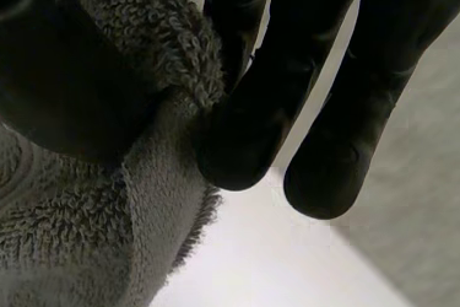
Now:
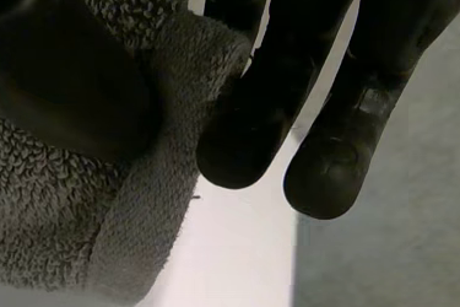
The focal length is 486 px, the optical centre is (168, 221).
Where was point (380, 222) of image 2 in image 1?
out of view
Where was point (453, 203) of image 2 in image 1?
out of view
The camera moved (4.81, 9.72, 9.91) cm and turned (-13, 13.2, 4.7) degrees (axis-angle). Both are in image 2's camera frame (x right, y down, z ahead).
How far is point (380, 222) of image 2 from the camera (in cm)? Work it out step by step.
Match in image 1: out of view, so can't triangulate
Depth ≈ 74.5 cm
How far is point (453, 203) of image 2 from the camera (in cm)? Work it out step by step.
Match in image 1: out of view, so can't triangulate
Depth ≈ 70.0 cm
